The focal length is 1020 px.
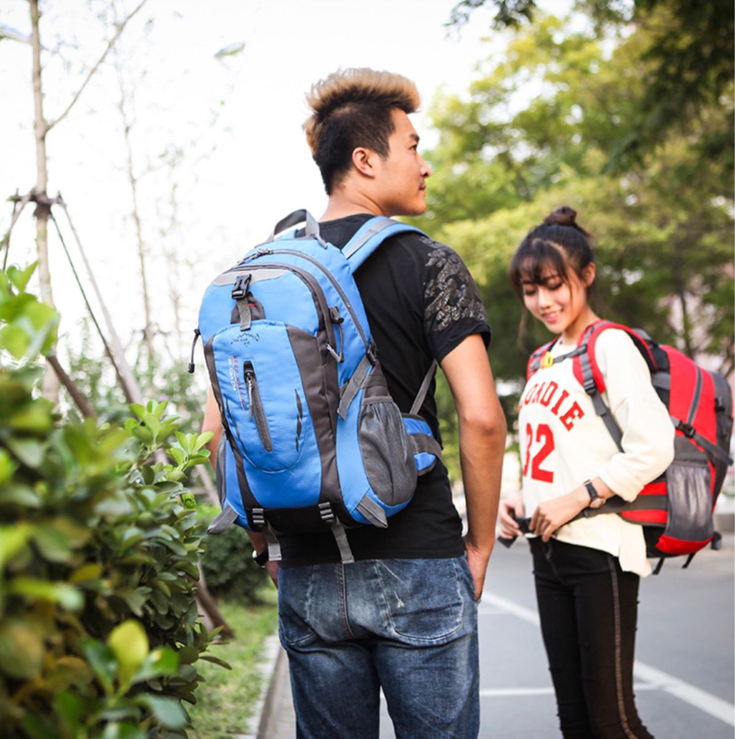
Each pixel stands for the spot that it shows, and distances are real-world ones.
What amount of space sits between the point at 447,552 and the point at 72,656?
1112mm

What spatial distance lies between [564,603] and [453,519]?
112cm

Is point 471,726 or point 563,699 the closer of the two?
point 471,726

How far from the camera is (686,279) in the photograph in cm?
1895

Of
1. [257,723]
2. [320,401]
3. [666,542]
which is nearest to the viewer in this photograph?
[320,401]

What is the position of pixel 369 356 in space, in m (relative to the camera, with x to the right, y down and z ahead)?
(0.00, -0.03, 2.15)

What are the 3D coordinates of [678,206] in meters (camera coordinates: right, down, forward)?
(5.01, -2.62, 16.50)

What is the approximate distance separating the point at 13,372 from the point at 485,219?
22142 millimetres

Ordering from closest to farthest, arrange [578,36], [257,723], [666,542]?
[666,542] < [257,723] < [578,36]

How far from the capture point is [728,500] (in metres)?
23.4

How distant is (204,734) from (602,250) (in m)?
15.2

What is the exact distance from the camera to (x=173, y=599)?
5.86 ft

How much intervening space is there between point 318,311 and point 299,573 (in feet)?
2.00

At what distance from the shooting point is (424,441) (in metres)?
2.22

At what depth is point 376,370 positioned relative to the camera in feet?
7.09

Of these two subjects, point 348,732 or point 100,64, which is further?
point 100,64

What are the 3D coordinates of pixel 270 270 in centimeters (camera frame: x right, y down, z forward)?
(-20, -21, 213)

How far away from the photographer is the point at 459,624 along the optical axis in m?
2.16

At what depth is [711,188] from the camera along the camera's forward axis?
13484mm

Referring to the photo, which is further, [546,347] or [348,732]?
[546,347]

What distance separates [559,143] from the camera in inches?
947

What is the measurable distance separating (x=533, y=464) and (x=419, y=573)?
1295mm

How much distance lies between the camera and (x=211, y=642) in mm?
2162
